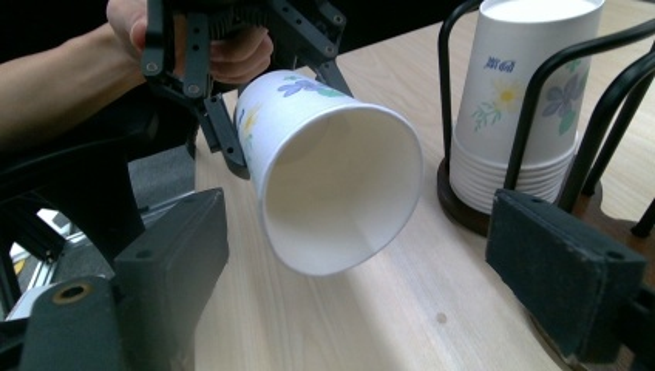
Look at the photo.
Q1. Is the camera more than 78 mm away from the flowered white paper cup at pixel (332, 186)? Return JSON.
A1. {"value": true}

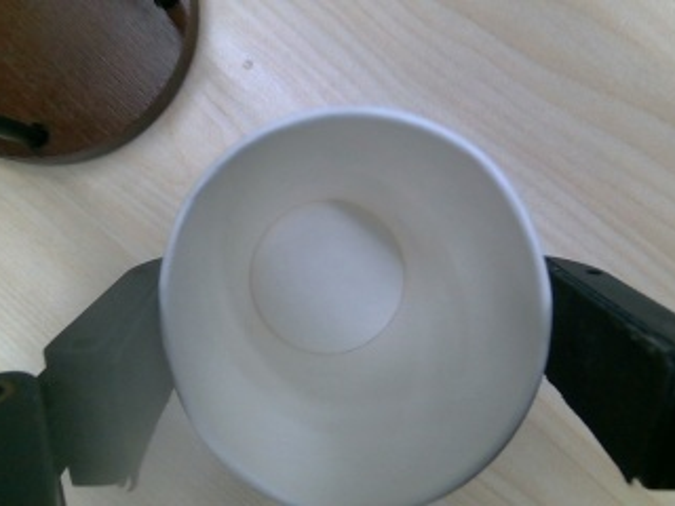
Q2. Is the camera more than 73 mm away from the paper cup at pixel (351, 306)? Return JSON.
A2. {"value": true}

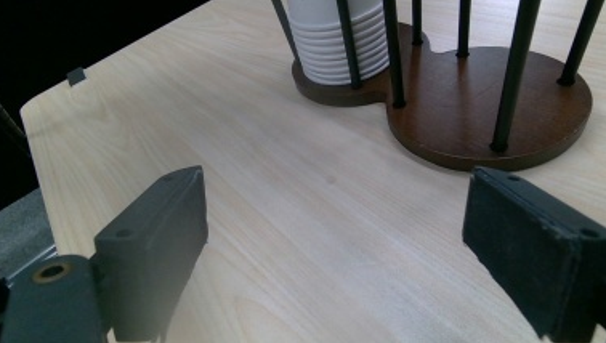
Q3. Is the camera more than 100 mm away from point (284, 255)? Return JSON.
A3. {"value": true}

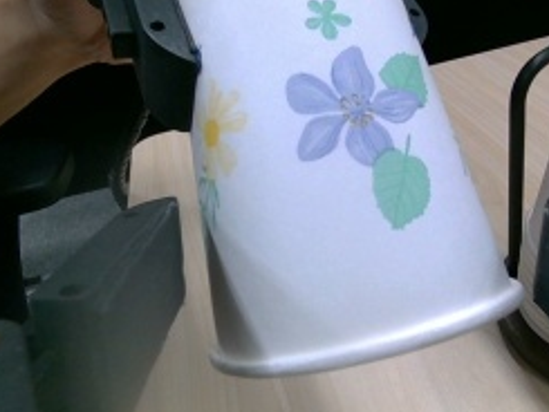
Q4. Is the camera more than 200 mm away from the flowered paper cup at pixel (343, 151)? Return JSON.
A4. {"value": false}

